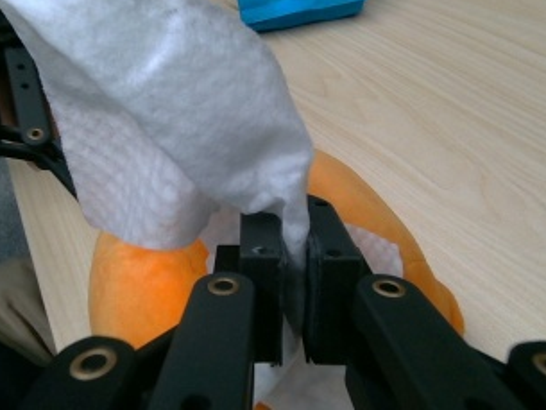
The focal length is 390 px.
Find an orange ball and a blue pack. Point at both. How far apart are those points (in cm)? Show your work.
Orange ball: at (142, 290), depth ≈ 11.6 cm
Blue pack: at (301, 0), depth ≈ 33.0 cm
Gap in the image plane ≈ 21.0 cm
Depth gap = 33.0 - 11.6 = 21.4 cm
Total distance = √(gap in the image plane² + depth gap²) = √(21.0² + 21.4²) = 30.0 cm
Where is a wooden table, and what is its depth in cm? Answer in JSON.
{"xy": [493, 142], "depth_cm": 23.4}
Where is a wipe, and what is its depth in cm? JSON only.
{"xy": [162, 115], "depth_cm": 7.8}
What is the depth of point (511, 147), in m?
0.229
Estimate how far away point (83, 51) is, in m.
0.072
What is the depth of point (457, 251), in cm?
19.8
